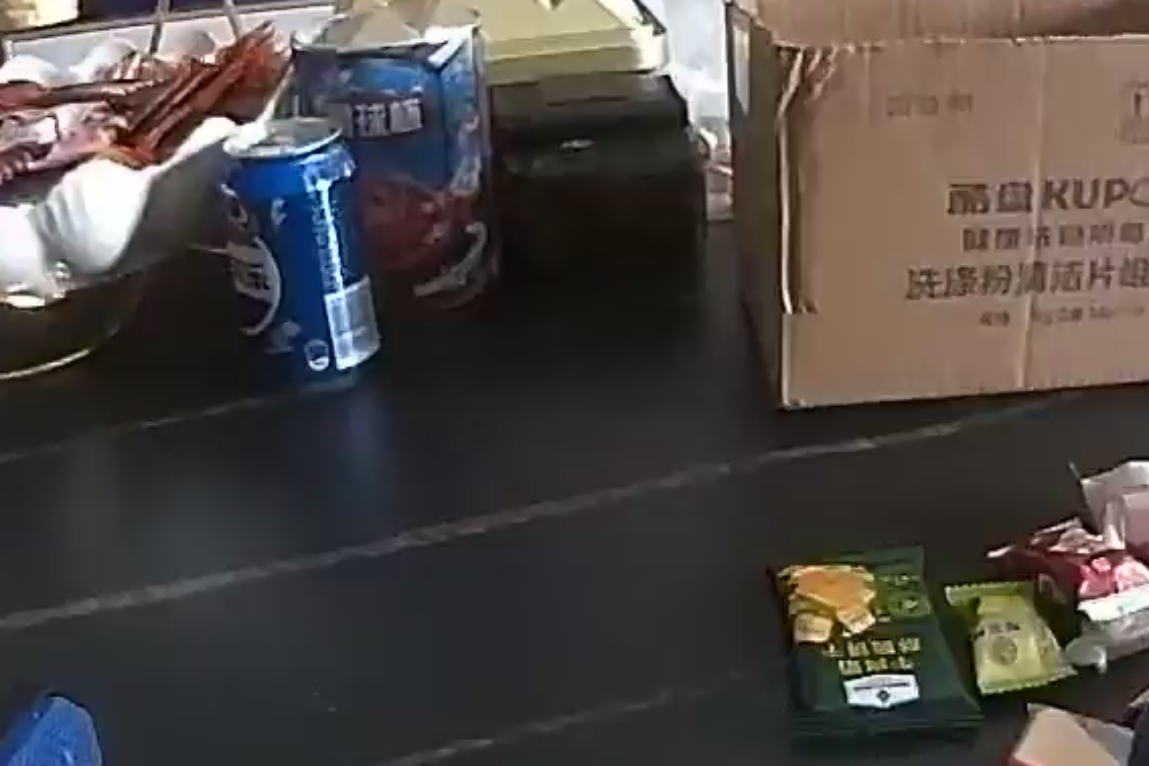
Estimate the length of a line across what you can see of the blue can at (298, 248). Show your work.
Real span ~ 5.8 cm
Edges: (229, 259), (360, 240)
Span in the image = sqrt((360 - 229)**2 + (259 - 240)**2) = 132 px
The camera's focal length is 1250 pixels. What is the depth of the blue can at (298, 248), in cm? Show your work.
Depth = focal length * real span / span in the image = 1250 * 5.8 / 132 = 54.9 cm
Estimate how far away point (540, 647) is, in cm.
39.0
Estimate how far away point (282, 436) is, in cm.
51.8
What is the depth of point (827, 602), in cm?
38.4
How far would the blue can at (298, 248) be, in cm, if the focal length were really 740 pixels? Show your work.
Depth = focal length * real span / span in the image = 740 * 5.8 / 132 = 32.5 cm
